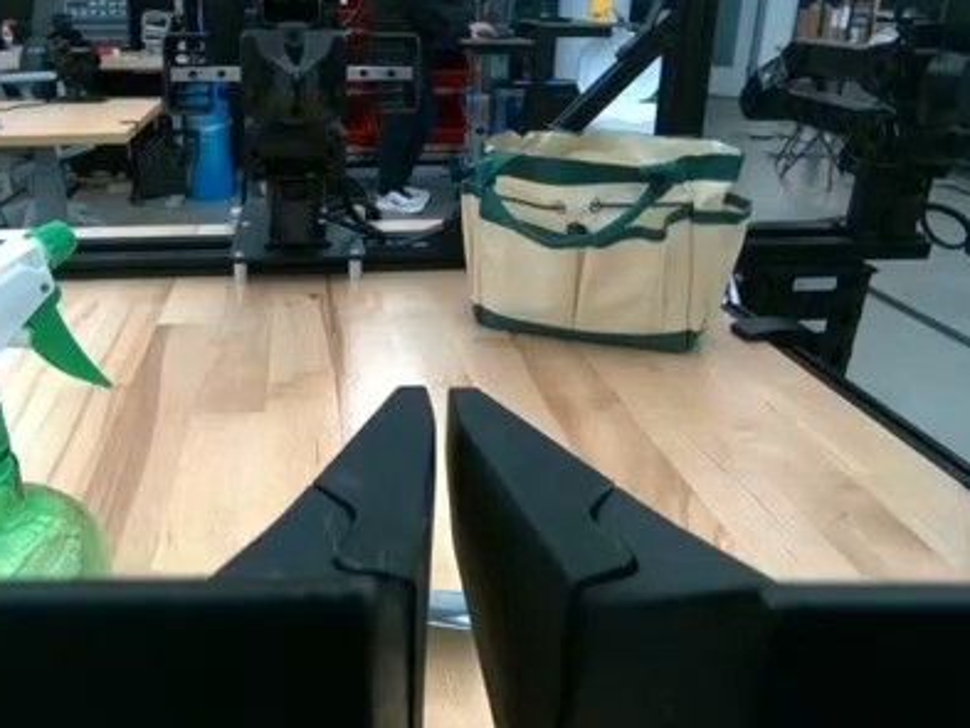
Q: To find the green nozzle cap near (x=58, y=243) in a copy of this photo flipped top-to-bottom, should you look on the left or right?
A: Left
Q: Would the green nozzle cap near (x=58, y=243) be right of centre in a horizontally flipped copy of this image?
A: Yes
